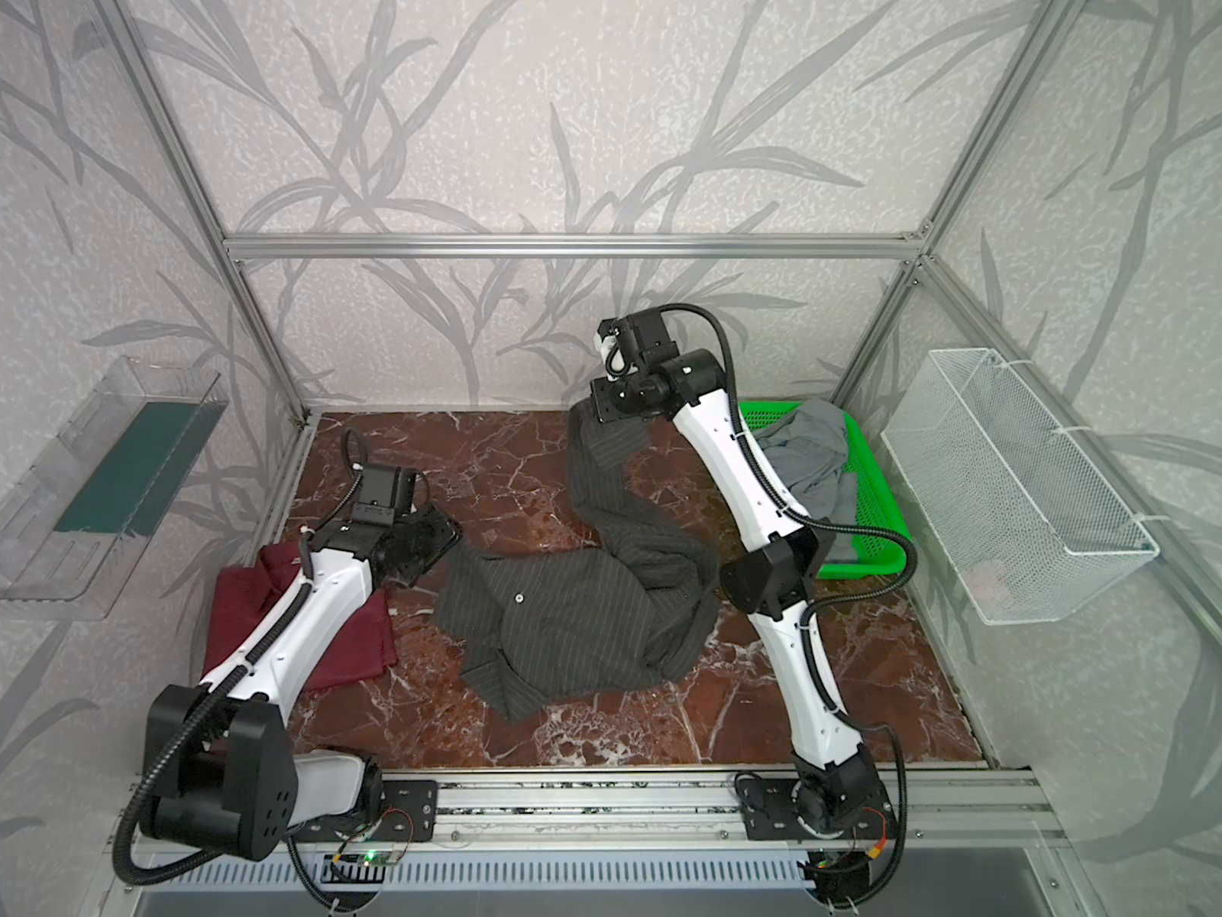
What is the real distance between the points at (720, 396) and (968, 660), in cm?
67.8
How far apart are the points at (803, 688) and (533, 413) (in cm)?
77.5
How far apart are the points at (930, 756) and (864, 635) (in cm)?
18.3
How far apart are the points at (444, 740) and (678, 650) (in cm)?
37.6
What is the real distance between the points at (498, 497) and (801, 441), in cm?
61.4
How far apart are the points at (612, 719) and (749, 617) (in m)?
0.295
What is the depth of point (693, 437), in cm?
66.4
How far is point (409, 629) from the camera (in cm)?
93.1
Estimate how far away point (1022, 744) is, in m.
0.804
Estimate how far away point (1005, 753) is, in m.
0.841
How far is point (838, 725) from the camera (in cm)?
65.6
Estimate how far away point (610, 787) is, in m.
0.787
